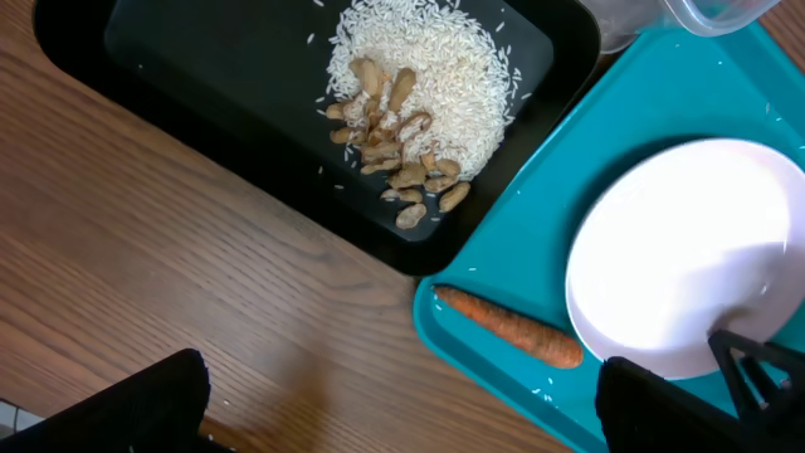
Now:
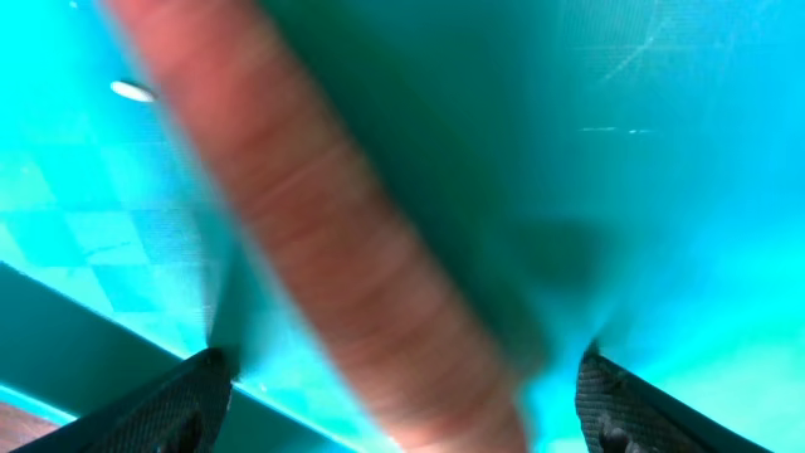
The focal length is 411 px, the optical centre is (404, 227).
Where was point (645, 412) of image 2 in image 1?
on the gripper
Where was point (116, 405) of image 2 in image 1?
on the gripper
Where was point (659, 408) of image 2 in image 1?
on the gripper
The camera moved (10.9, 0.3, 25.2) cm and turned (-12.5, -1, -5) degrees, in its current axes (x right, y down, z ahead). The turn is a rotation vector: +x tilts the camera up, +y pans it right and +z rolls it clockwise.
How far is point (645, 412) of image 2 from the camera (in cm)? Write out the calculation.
Same point in image 1: it moves with the camera, so can't triangulate
Depth by eye ~ 7.0 cm
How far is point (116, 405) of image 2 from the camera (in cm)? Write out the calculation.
Same point in image 1: it moves with the camera, so can't triangulate
Depth by eye ~ 6.5 cm
